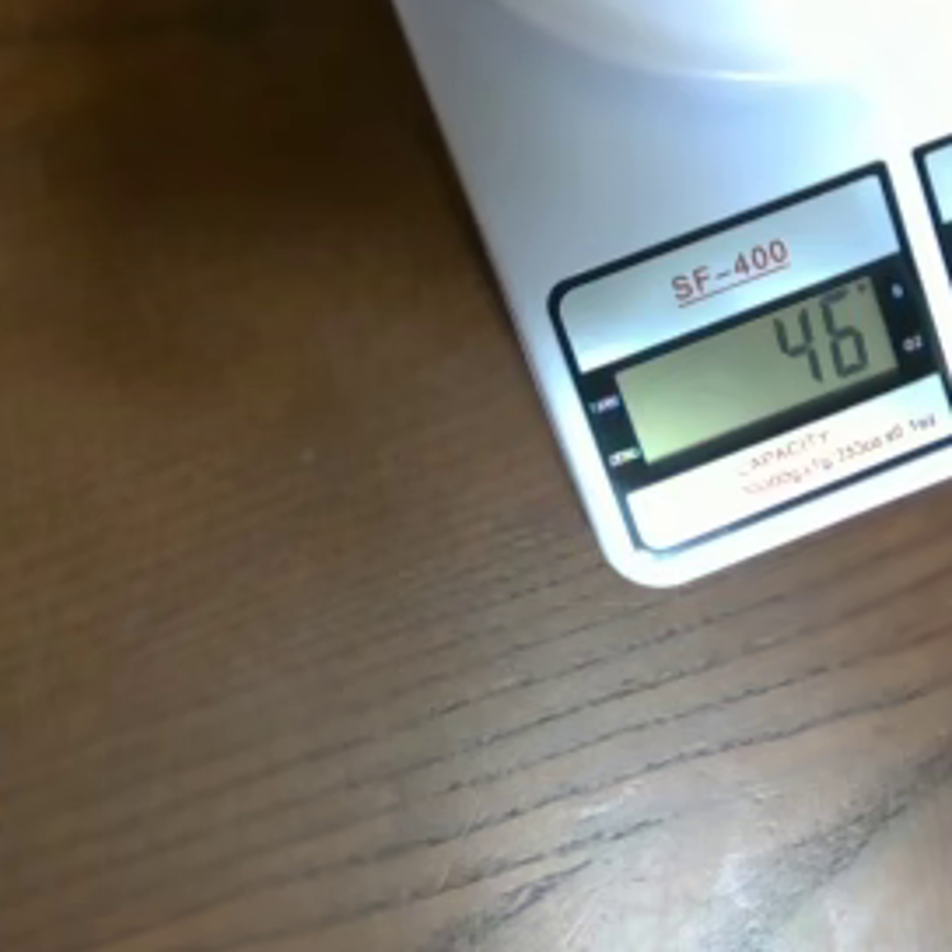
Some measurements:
Input: Would a gripper entering from the left border of the photo reach the display sooner than one entering from the right border?
Output: no
Input: If a marble started at the display and rolled straight toward the left edge of the photo, would it cross the photo's centre line?
Output: yes
Input: Does dragging the scale near 887,197 rightward take it away from the middle of the image?
Output: yes
Input: Ignoring the half of the frame that the part of the scale near 887,197 is missing from, which half remains to look at, right or left?
Output: right
